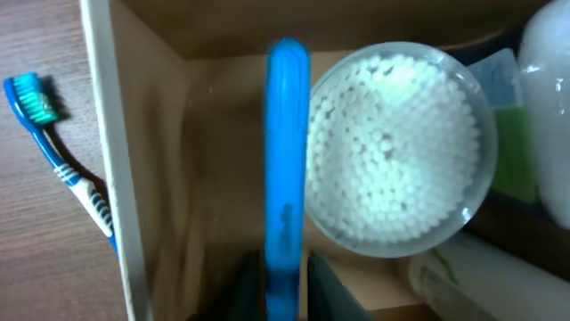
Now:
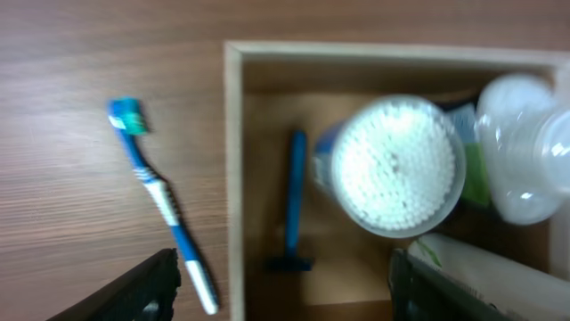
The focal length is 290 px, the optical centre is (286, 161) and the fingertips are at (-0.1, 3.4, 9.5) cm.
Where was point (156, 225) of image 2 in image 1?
[92, 235]
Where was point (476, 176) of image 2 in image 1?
[515, 156]
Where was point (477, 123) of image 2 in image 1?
[520, 75]
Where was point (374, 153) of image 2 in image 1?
[356, 134]
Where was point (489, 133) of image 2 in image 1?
[540, 88]
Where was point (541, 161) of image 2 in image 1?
out of view
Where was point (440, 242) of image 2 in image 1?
[456, 249]
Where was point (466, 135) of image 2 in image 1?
[499, 96]
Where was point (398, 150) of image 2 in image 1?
[392, 126]
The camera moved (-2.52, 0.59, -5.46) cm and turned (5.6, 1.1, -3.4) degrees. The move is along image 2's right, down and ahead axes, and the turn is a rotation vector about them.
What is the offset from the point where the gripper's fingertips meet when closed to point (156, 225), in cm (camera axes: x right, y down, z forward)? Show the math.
Same point in image 1: (92, 235)
Lens distortion: small
Without the rotation = (92, 235) rotated by (-5.6, -1.1, 3.4) degrees = (73, 255)
Parallax in x = 73 - 156 = -83 px
Pixels from centre = 73 - 286 = -213 px
Depth = (focal length * move right - pixels from centre * move ahead) / parallax = (290 * (-2.52) - (-213) * (-5.46)) / (-83) = (-730.8 - 1162.98) / (-83) = -1893.78 / (-83) = 22.8 cm
Right of the camera = (x - centre x) * depth / focal length = (156 - 286) * 22.8 / 290 = -10.2 cm
Down from the camera = (y - centre y) * depth / focal length = (225 - 161) * 22.8 / 290 = 5.0 cm
From the fingertips = (right, down, depth) - fingertips = (-10.2, 5.0, 22.8) - (-0.1, 3.4, 9.5) = (-10.1, 1.6, 13.3) cm
Between the fingers? no
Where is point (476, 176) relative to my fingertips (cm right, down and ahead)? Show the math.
Same point in image 1: (515, 156)
Lens distortion: small
Without the rotation = (515, 156) rotated by (-5.6, -1.1, 3.4) degrees = (506, 198)
Parallax in x = 506 - 476 = 30 px
Pixels from centre = 506 - 286 = 220 px
Depth = (focal length * move right - pixels from centre * move ahead) / parallax = (290 * (-2.52) - 220 * (-5.46)) / 30 = (-730.8 - (-1201.2)) / 30 = 470.4 / 30 = 15.7 cm
Right of the camera ~ 10.5 cm
Down from the camera ~ 0.8 cm
From the fingertips = (right, down, depth) - fingertips = (10.5, 0.8, 15.7) - (-0.1, 3.4, 9.5) = (10.6, -2.6, 6.2) cm
Between the fingers? no
